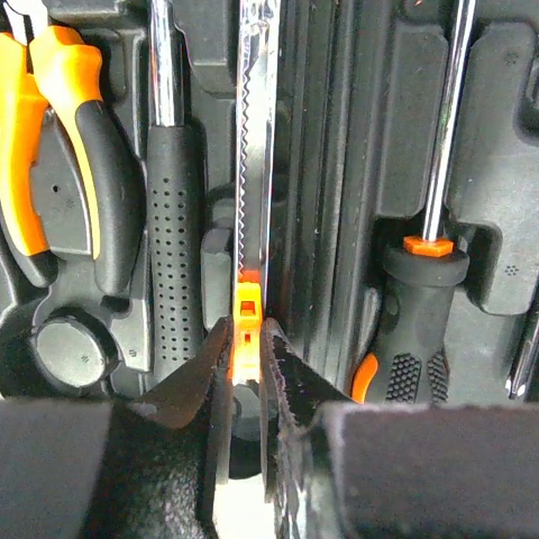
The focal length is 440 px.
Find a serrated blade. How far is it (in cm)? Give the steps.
Position in the image: (259, 16)
Endpoints: (237, 146), (273, 148)
Apparent size = √((273 - 237)² + (148 - 146)²) = 36 px
Real size ≈ 1.0 cm
Distance from the camera = focal length · real size / apparent size = 440 · 1.0 / 36 = 12.2 cm
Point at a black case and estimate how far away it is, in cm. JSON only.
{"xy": [362, 66], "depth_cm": 11.9}
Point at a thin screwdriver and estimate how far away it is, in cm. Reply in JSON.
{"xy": [404, 370], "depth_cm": 14.1}
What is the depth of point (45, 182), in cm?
16.5
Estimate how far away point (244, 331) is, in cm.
14.3
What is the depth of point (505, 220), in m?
0.123
